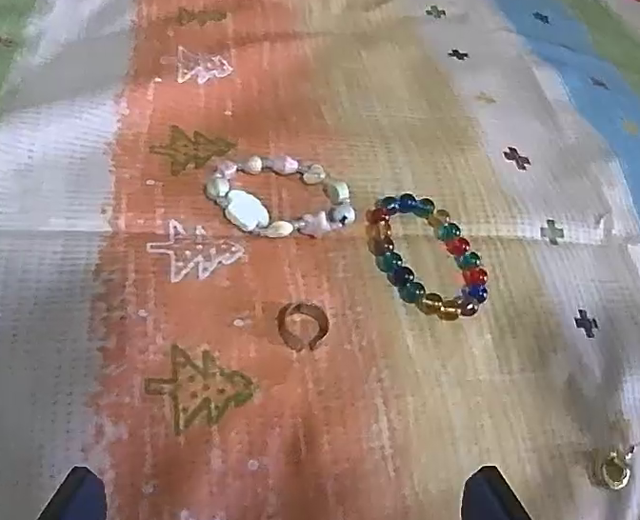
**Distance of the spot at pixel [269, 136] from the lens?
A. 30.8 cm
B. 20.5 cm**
A

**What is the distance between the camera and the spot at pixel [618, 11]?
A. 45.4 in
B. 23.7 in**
B

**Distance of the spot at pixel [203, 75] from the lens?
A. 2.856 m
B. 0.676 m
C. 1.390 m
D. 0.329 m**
D

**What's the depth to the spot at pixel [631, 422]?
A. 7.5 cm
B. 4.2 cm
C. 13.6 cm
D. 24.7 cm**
D

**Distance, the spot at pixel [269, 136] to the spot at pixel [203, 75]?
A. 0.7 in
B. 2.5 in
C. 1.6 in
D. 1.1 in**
B

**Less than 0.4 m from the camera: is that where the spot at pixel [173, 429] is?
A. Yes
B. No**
A

